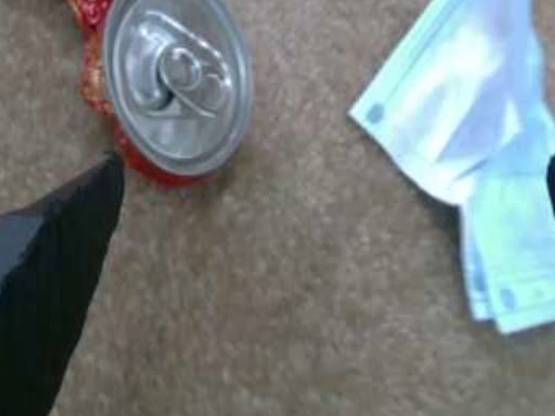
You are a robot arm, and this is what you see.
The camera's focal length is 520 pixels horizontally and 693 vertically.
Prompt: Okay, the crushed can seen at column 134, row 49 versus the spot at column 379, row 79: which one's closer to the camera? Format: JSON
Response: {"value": "crushed can seen at column 134, row 49"}

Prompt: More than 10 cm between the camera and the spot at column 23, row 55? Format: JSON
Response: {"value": true}

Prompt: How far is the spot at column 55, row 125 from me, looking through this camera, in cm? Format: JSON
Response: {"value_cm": 19}

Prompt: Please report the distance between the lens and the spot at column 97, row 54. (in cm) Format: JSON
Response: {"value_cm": 17}

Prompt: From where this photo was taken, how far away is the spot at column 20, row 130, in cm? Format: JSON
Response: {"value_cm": 18}

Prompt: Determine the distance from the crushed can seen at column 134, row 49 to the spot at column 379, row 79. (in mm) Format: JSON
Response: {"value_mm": 105}

